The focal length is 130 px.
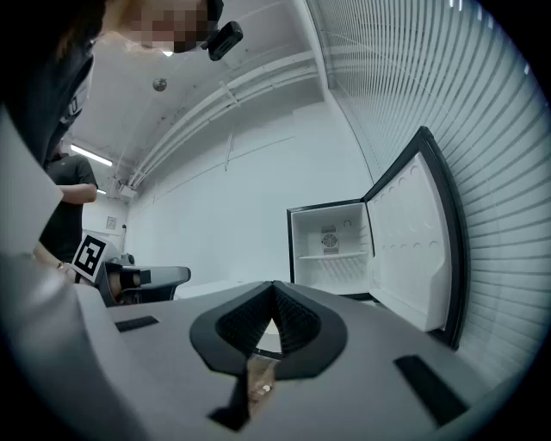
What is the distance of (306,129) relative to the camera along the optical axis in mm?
1186

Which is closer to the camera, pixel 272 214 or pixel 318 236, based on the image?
pixel 318 236

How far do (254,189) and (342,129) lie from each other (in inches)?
38.69

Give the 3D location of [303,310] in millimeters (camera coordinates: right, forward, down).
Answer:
(17, 67, 54)

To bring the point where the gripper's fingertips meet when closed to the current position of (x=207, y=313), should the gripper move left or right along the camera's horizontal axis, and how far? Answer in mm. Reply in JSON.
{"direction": "left", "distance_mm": 29}

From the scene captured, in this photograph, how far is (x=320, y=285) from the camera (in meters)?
0.699

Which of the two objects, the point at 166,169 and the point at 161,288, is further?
the point at 166,169

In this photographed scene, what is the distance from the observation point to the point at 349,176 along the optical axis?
0.916 m

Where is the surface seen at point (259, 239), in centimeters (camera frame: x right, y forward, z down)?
(-14.1, 113.9, 18.6)

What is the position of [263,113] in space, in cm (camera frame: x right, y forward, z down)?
(-17.6, 154.3, -149.9)

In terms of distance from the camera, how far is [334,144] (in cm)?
102.3

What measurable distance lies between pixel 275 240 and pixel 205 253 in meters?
0.894

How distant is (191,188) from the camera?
70.93 inches

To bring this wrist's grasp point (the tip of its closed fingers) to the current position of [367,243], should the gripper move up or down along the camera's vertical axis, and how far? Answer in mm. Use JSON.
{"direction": "down", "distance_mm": 64}

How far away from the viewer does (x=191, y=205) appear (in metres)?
1.697

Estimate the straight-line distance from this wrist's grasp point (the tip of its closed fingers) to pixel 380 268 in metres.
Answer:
0.533

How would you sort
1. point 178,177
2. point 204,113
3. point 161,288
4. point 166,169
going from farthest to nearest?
point 166,169 → point 178,177 → point 204,113 → point 161,288

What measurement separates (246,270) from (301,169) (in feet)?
3.410

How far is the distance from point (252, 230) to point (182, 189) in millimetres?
1657

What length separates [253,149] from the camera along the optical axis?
1427 mm

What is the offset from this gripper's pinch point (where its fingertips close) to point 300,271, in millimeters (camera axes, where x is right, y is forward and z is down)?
(140, 564, 234)

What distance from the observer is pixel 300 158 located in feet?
3.747

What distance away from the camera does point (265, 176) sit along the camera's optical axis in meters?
1.262

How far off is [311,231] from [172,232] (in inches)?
85.10

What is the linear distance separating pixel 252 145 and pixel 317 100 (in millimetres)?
984

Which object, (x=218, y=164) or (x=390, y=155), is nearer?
(x=390, y=155)

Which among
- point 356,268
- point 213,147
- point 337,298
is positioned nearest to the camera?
point 337,298
